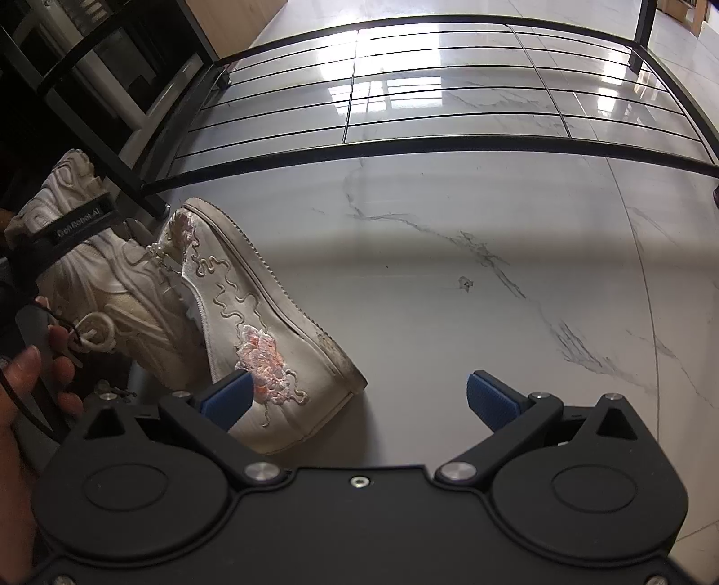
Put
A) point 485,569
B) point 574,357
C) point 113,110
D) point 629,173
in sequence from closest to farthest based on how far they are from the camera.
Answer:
point 485,569 → point 574,357 → point 629,173 → point 113,110

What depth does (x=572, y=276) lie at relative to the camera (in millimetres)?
248

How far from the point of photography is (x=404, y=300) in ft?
0.904

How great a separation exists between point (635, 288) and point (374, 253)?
250mm

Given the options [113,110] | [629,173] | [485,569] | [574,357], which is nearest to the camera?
[485,569]

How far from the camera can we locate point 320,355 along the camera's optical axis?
223 mm

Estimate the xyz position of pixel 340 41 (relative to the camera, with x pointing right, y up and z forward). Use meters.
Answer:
(-0.028, 0.447, 0.474)

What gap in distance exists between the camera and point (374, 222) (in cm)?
31.1

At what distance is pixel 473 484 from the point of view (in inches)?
2.08

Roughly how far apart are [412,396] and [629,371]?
189 millimetres

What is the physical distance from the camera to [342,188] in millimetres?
336

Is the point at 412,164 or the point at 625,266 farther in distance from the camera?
the point at 412,164

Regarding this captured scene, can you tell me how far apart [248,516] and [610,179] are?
1.320ft

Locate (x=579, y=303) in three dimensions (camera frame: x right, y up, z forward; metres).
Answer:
(0.187, -0.007, 0.239)

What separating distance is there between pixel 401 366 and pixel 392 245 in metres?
0.108

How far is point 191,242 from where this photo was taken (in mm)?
244

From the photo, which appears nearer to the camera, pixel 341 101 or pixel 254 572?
pixel 254 572

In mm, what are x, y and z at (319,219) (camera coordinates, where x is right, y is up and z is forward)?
(-37, 74, 326)

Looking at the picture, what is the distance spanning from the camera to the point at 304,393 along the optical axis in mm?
213

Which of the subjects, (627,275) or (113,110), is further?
(113,110)

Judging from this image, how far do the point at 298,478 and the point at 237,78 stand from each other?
0.654 metres

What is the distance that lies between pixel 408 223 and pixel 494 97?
228 mm

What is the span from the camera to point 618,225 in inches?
9.95
